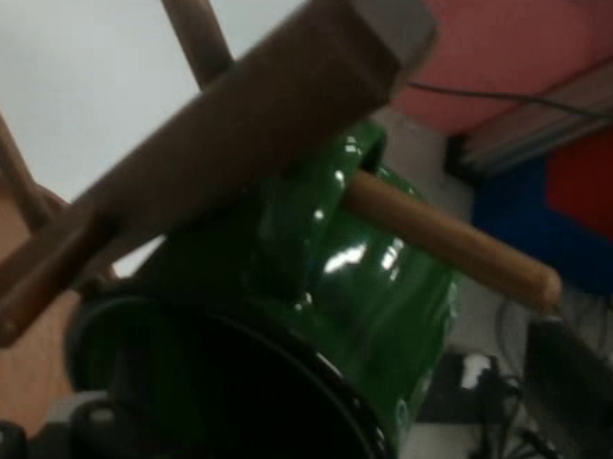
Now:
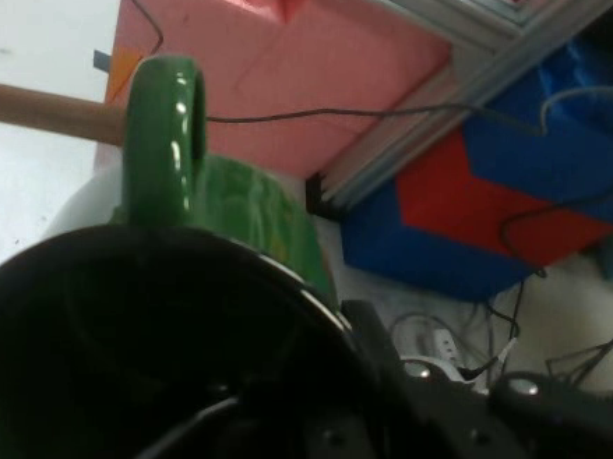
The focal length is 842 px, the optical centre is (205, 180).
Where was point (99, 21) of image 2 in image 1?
out of view
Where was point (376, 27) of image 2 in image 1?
out of view
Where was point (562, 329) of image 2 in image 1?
out of view
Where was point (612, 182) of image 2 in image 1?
out of view
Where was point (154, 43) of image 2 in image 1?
out of view
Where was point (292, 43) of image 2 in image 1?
out of view
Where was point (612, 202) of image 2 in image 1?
out of view
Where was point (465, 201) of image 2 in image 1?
out of view
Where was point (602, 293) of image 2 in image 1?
out of view
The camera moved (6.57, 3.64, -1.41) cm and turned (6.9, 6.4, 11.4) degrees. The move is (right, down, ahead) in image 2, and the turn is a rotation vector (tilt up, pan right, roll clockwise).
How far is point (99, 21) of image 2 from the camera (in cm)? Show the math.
Same point in image 1: out of view, so can't triangulate
Depth ~ 64.0 cm
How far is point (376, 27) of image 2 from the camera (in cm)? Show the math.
Same point in image 1: out of view, so can't triangulate
Depth ~ 116.0 cm
